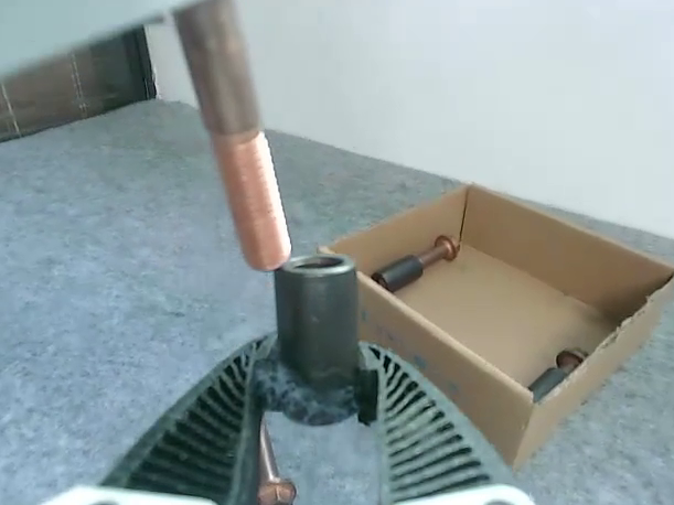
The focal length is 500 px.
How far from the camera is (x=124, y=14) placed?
0.06m

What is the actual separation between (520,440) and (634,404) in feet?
0.31

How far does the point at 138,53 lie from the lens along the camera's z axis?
71.1cm

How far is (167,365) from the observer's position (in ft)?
0.96

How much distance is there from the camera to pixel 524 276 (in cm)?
36.0

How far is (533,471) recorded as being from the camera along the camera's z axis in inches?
9.11

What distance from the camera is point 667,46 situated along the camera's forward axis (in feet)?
1.16

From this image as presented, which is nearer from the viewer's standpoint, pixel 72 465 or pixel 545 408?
pixel 545 408

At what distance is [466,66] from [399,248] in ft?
0.67

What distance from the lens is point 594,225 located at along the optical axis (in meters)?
0.43

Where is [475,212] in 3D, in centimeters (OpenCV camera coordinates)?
(10.6, -3.1, 37.8)

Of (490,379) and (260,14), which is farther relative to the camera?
(260,14)

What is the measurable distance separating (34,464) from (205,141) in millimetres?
435

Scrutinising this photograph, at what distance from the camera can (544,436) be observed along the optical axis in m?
0.24

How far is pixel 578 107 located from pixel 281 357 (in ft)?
1.29

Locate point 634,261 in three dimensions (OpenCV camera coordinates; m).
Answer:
(0.180, 0.006, 0.298)

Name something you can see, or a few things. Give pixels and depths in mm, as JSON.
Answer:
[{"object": "dark sleeve", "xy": [318, 314], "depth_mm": 100}]

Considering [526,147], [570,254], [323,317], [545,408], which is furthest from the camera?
[526,147]
